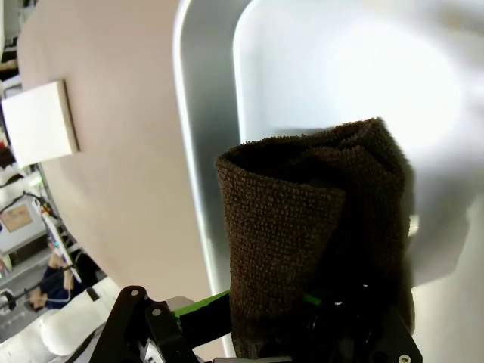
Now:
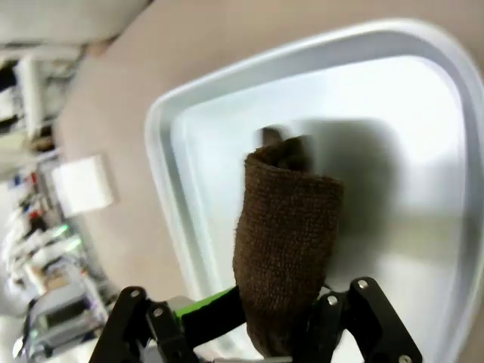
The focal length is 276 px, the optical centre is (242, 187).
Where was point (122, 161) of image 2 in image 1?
[91, 91]
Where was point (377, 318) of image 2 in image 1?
on the gripper
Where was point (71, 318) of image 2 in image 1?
[33, 255]
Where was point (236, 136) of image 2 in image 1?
[427, 79]
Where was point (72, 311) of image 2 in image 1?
[35, 249]
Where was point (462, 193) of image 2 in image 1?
out of view
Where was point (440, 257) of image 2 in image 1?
out of view
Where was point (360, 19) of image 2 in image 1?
out of view
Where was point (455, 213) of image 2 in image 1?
out of view
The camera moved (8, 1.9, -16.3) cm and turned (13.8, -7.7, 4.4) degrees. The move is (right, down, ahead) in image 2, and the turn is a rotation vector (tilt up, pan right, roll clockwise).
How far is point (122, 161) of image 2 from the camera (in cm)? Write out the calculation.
In image 1: (91, 91)
Lens distortion: too large to triangulate
Depth by eye ≈ 44.4 cm
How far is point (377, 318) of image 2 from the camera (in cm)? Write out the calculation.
In image 1: it moves with the camera, so can't triangulate
Depth by eye ≈ 8.1 cm
